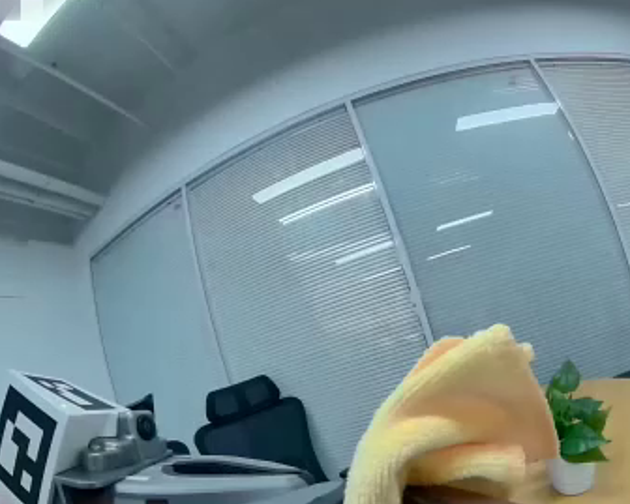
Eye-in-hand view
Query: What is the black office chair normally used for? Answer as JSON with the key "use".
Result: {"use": "sitting"}
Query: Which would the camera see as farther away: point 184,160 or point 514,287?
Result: point 184,160
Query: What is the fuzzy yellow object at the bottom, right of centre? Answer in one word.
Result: cloth
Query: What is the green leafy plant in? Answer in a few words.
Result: a white pot
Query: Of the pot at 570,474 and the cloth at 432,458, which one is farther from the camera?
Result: pot
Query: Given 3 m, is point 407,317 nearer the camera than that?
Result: yes
